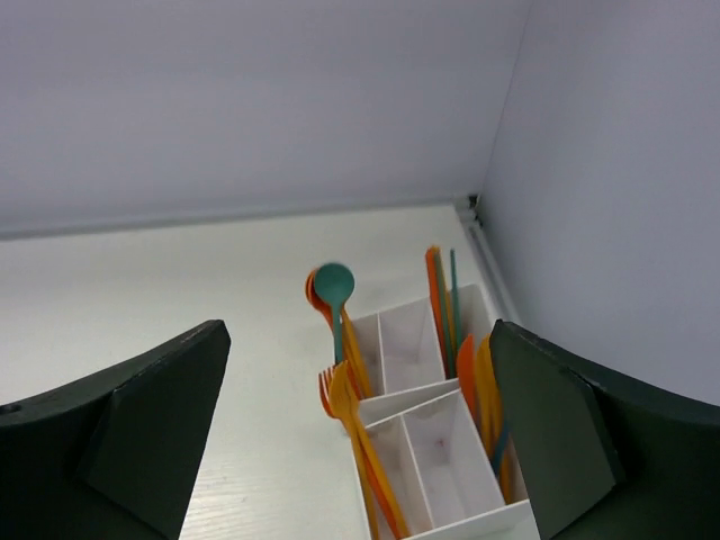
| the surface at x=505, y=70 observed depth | 23 inches |
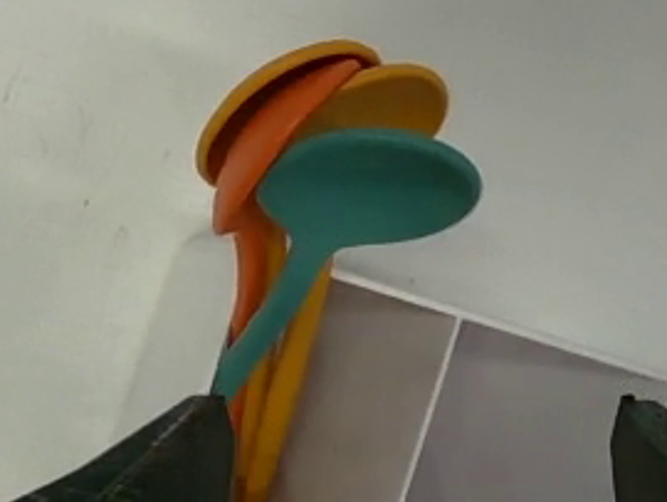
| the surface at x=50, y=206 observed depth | 11 inches |
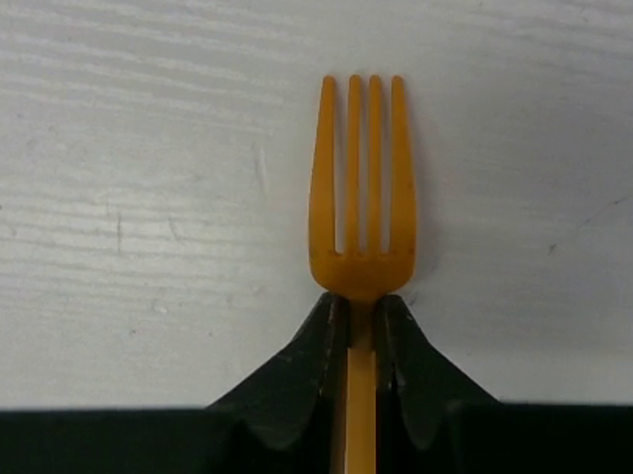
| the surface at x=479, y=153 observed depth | 5 inches |
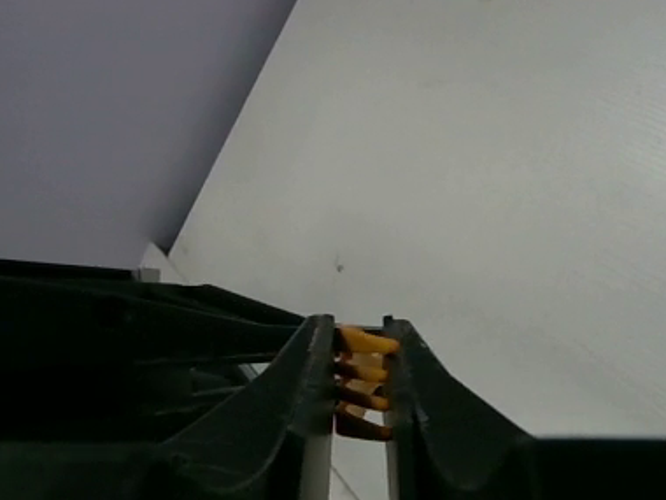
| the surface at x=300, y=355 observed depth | 5 inches |
